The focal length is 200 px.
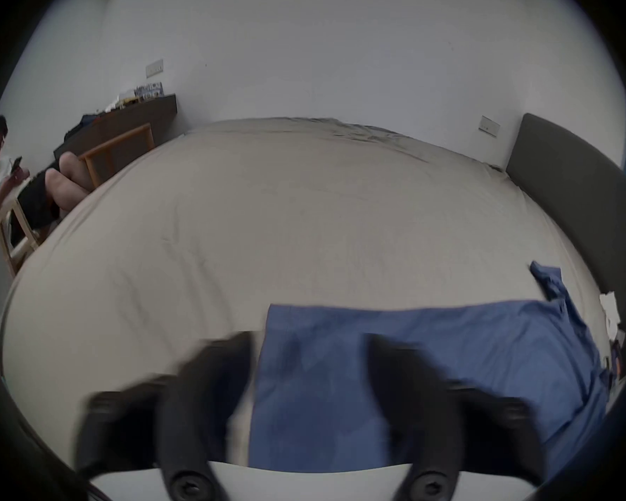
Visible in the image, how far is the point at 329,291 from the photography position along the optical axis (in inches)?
7.83

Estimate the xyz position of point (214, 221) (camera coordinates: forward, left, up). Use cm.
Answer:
(26.7, 14.3, 4.1)

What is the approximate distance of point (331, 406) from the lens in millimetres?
121

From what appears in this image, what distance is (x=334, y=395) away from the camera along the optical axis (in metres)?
0.127

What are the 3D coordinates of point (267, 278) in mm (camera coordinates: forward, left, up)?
(204, 47, -30)

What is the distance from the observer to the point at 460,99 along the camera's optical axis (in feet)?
2.324

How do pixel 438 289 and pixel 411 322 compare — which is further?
pixel 438 289

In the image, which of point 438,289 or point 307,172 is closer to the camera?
point 438,289

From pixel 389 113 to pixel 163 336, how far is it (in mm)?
1244

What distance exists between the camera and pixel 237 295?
0.187 meters

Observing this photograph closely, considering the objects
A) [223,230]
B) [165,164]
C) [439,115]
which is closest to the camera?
[223,230]

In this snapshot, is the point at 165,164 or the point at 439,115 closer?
the point at 165,164

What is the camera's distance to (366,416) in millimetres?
114

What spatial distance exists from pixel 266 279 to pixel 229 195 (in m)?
0.197

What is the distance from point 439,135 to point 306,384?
1328 mm

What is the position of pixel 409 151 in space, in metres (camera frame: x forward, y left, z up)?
(0.653, -0.372, 0.381)

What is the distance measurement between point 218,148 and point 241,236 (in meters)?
0.454

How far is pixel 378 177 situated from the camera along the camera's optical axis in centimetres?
41.8

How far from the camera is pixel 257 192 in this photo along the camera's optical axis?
32.9cm

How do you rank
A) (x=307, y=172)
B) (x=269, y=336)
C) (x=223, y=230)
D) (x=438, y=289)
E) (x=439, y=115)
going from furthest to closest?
1. (x=439, y=115)
2. (x=307, y=172)
3. (x=223, y=230)
4. (x=438, y=289)
5. (x=269, y=336)

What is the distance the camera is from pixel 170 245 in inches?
8.90

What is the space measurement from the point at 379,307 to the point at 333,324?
0.051 metres

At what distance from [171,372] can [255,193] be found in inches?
11.38
